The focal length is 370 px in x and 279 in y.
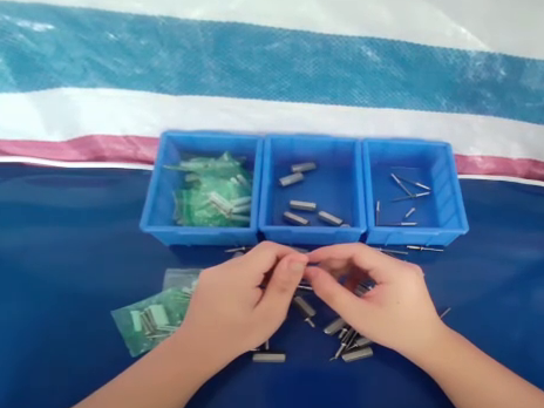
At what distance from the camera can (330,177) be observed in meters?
0.431

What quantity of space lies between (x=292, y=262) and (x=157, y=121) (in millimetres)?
254

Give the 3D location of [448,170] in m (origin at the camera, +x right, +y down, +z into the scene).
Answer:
(0.186, -0.048, 0.386)

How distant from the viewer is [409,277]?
249 mm

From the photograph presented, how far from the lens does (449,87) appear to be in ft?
1.170

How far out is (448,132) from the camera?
0.403 m

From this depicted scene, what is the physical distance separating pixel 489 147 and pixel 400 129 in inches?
4.38

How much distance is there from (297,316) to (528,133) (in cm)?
35.5

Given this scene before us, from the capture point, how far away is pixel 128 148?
459 millimetres

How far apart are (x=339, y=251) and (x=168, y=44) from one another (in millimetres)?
243

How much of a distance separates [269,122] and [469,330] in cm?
53.2

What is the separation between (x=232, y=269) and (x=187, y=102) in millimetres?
229

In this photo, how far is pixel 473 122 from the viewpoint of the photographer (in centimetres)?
39.2

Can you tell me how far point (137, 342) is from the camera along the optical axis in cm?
32.2

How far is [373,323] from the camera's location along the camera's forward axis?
9.64 inches

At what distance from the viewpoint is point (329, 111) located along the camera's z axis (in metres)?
0.404

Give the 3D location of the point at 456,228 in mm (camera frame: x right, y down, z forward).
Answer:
(175, 28, 330)

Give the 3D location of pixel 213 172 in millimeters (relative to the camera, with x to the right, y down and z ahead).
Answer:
(-47, -33, 372)
